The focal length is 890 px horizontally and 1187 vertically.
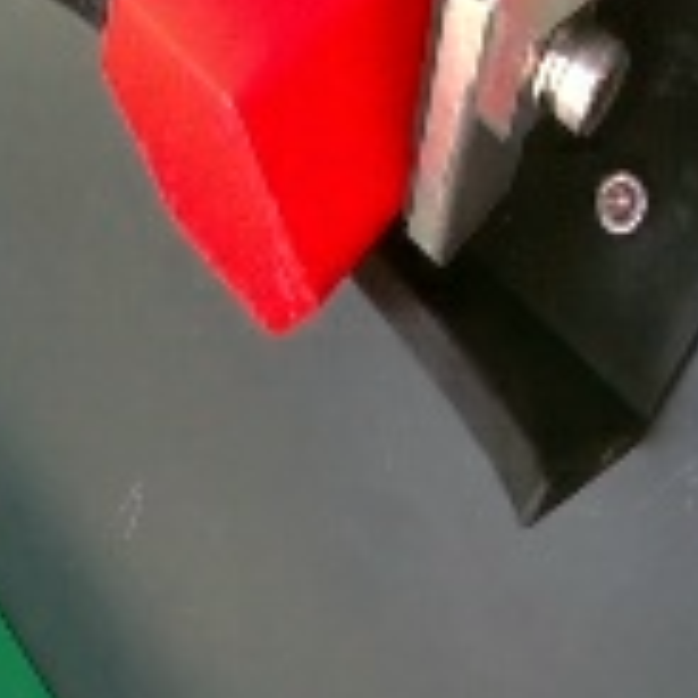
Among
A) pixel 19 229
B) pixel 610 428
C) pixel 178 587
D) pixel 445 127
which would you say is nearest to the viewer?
pixel 445 127

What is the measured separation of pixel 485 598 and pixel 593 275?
0.061 m

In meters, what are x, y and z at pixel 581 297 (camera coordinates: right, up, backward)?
(0.048, 0.008, -0.190)

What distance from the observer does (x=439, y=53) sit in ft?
0.386

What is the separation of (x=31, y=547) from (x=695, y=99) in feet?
0.706

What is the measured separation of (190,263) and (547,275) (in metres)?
0.102

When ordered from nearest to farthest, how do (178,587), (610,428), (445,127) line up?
1. (445,127)
2. (610,428)
3. (178,587)

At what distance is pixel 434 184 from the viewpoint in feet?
0.425

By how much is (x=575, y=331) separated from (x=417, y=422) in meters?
0.043

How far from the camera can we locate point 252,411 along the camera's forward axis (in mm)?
239

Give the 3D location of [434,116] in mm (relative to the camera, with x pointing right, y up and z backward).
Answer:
(12, 24, -123)

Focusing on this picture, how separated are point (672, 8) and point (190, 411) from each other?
0.144 m

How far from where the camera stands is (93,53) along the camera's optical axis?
0.861ft

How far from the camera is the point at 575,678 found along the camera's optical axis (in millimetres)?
200

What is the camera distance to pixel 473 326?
0.515 ft

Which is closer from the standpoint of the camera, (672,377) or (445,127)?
(445,127)

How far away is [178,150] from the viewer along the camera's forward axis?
130mm

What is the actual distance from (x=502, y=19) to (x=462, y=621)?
0.423 feet

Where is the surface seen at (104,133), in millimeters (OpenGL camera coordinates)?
(-74, 49, -261)

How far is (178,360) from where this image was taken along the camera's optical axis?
0.250m

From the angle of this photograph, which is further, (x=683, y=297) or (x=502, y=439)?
(x=683, y=297)

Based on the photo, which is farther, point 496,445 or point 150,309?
point 150,309

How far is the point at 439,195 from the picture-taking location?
0.129 meters
